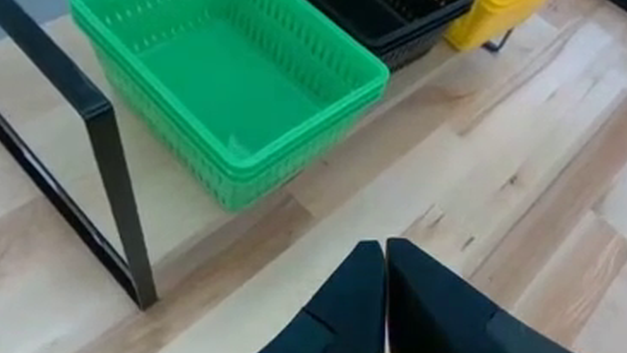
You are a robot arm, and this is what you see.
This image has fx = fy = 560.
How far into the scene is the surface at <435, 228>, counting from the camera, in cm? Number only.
40.1
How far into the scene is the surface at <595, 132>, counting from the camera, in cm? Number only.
49.0
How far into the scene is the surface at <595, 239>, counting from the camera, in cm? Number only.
42.0
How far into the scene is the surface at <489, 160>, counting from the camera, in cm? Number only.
44.9
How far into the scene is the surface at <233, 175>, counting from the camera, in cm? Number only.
26.6
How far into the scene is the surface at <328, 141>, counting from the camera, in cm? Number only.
32.5
